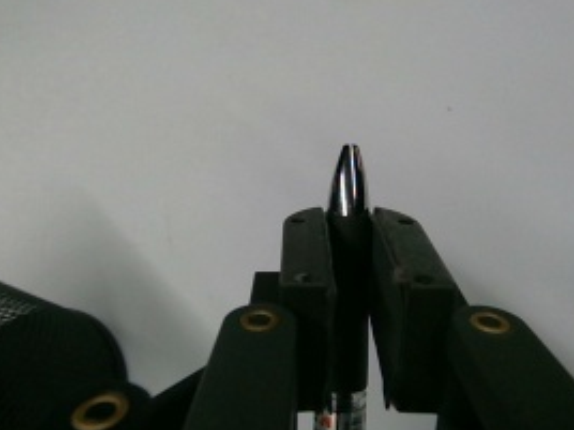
**Question:** What distance is pixel 482,242 from the camera at? I need it in millimeters. Just the number.
**Answer:** 183

**Question:** how far is pixel 493,266 from pixel 215,272 in real life
I need it in millimeters. Just the number.
**Answer:** 114

**Question:** What's the camera's distance to pixel 515,212? I need it in millimeters. Just the number.
**Answer:** 185

**Question:** Depth to pixel 493,266, please. I need it in millimeters. Just the number.
**Answer:** 178

